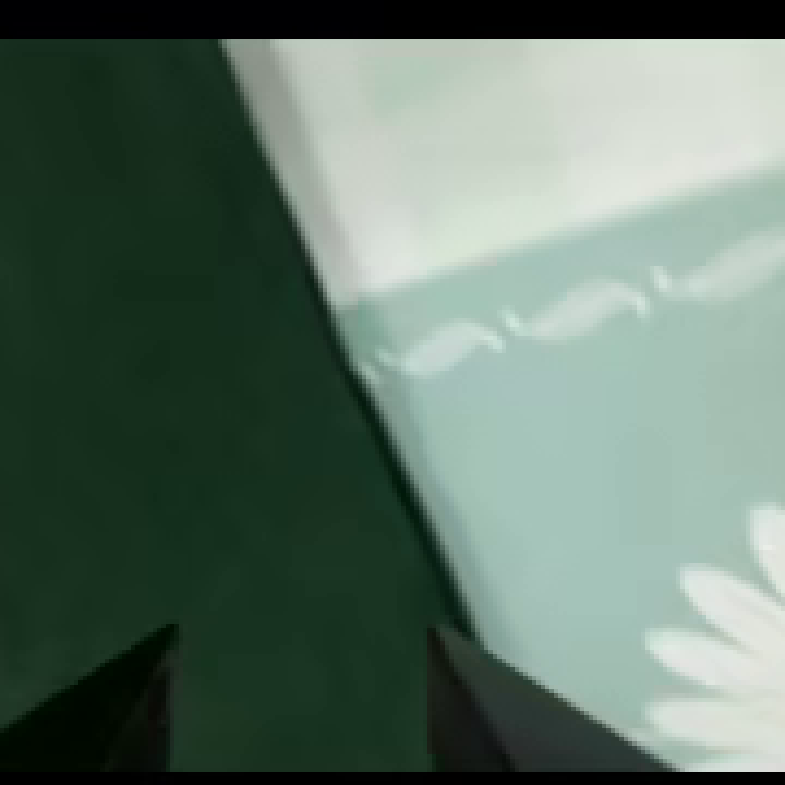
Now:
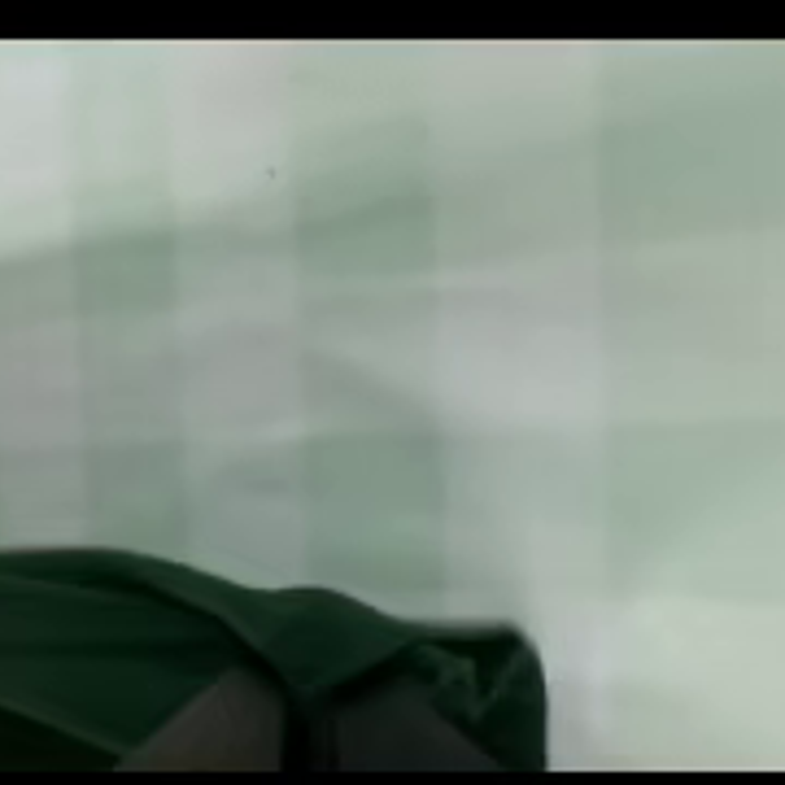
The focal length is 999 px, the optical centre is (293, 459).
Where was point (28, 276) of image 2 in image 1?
out of view
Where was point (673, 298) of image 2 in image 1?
out of view
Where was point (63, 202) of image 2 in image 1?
out of view
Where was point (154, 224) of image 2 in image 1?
out of view
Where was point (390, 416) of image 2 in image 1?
out of view
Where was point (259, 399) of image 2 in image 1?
out of view
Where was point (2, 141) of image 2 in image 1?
out of view
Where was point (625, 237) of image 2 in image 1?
out of view
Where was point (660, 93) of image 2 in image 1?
out of view
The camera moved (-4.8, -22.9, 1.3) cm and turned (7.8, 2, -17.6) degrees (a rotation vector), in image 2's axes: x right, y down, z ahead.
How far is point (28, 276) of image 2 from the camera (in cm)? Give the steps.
In image 1: out of view, so can't triangulate
Estimated depth ≈ 32.7 cm
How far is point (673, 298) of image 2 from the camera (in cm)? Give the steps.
In image 1: out of view, so can't triangulate
Estimated depth ≈ 22.4 cm
